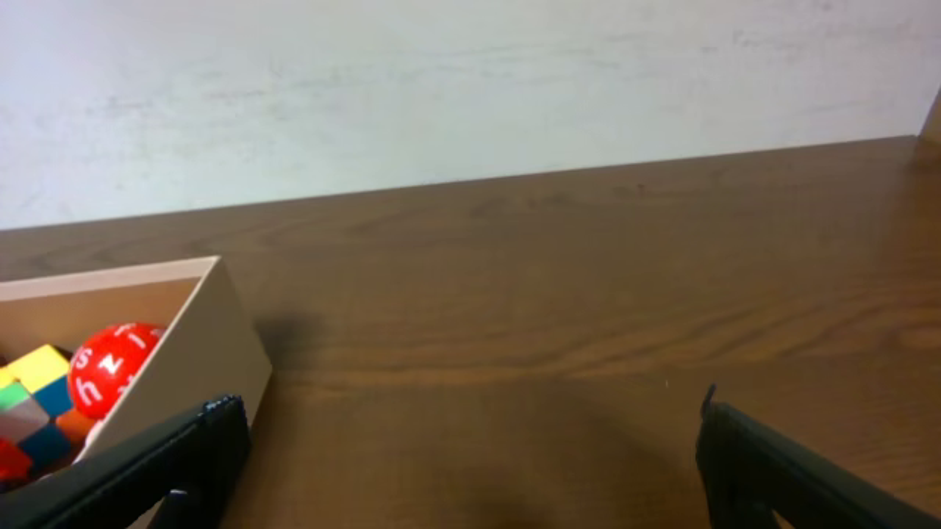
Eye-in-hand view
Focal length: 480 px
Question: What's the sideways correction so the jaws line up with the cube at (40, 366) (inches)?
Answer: 11.0 in to the left.

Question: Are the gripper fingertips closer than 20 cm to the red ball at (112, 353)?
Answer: No.

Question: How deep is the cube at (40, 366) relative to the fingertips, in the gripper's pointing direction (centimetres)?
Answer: 17.9 cm.

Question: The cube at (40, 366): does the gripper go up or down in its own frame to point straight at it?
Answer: Down.

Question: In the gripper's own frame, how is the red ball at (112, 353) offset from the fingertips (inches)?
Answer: 8.3 in to the left; 3.7 in down; 6.3 in forward.

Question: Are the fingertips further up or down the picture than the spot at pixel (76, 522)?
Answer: Up.

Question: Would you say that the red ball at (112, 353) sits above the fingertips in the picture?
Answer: Yes.

